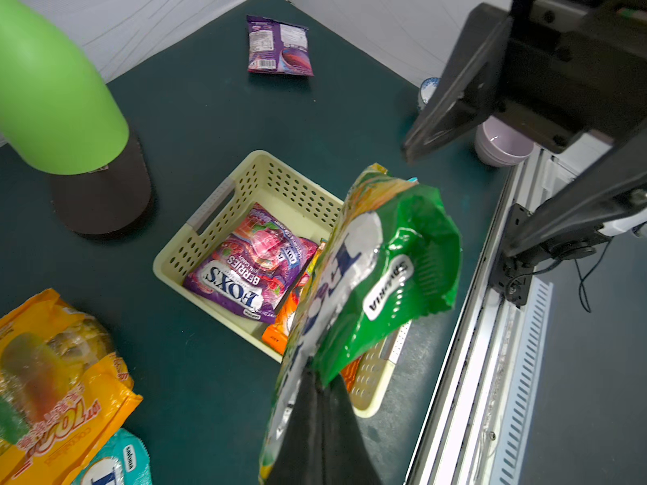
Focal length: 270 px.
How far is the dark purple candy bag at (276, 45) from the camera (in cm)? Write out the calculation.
True size ≈ 12.1 cm
Edge pixels: (249, 44), (307, 48)
Apparent size = sqrt((307 - 249)^2 + (48 - 44)^2) = 58 px
Depth = focal length * true size / apparent size = 270 * 12.1 / 58 = 56.3 cm
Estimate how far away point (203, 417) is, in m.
0.324
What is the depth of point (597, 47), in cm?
12.1
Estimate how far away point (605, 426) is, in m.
0.425
